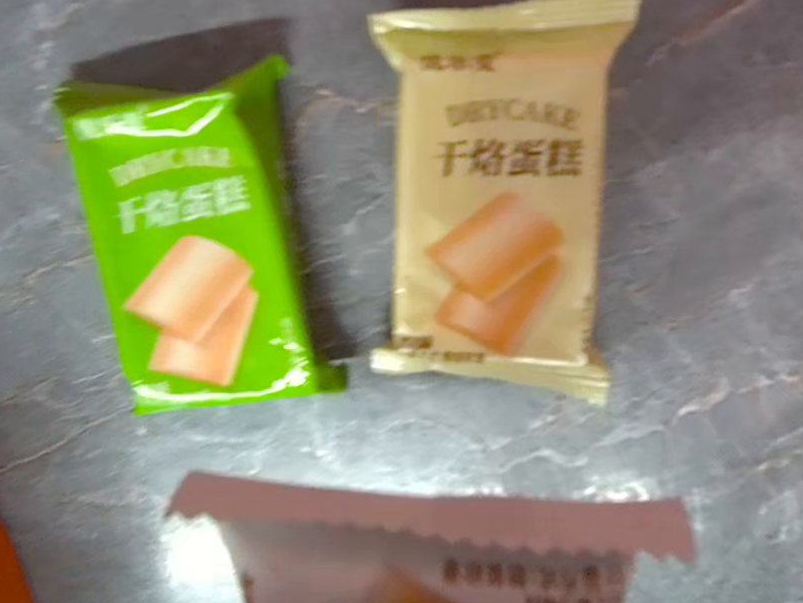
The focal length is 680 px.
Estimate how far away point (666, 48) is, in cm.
14.9
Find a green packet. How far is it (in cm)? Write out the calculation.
Position in the image: (179, 160)
Edges: (173, 94), (229, 404)
Size in pixels = sqrt((229 - 173)^2 + (404 - 94)^2) = 315 px
Actual size: about 6.6 cm
Depth = focal length * actual size / size in pixels = 680 * 6.6 / 315 = 14.2 cm
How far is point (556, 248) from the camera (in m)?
0.14
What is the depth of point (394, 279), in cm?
15.0
